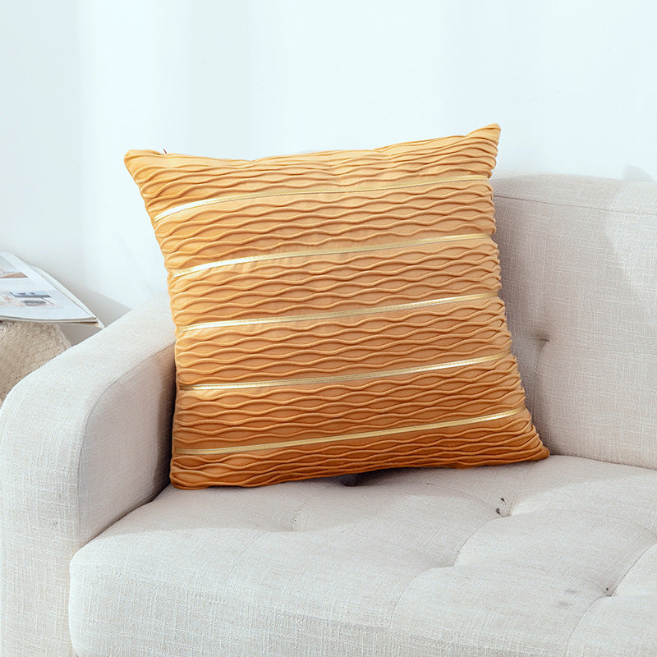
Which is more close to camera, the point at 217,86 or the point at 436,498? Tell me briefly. the point at 436,498
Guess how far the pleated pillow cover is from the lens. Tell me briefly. Somewhere near 165 centimeters.
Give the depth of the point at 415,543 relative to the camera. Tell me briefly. Approximately 155 centimeters.
